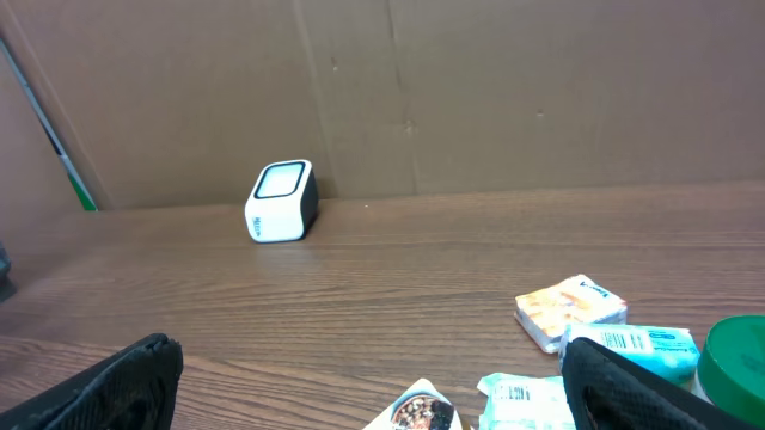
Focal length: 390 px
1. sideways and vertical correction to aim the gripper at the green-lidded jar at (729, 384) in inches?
6.6 inches to the right; 3.1 inches down
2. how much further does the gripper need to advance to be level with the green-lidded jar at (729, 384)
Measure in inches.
2.5 inches
